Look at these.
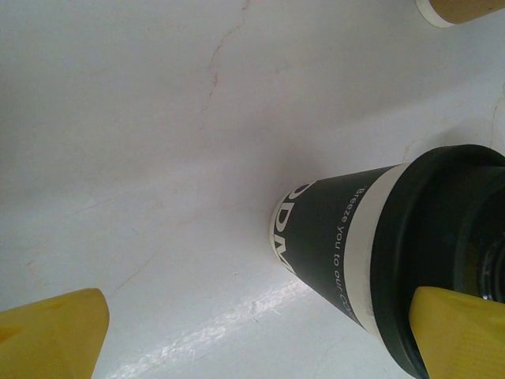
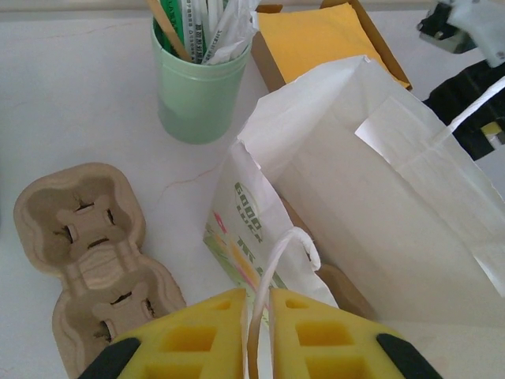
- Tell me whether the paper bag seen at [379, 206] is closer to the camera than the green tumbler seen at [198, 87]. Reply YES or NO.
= YES
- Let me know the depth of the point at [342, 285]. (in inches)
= 14.7
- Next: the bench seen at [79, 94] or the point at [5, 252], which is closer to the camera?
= point at [5, 252]
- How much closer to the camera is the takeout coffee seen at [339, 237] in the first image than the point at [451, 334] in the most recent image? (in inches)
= 5.3
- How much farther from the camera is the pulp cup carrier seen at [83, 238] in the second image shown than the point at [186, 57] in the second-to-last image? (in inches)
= 5.7
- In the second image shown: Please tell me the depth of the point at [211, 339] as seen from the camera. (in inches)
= 2.8
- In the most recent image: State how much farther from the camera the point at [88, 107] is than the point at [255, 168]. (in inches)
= 10.6
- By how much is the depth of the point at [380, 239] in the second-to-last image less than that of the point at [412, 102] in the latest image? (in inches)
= 3.6
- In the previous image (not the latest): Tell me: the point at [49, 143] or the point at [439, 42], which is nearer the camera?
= point at [49, 143]
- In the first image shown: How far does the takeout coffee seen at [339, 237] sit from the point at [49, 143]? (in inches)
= 6.0
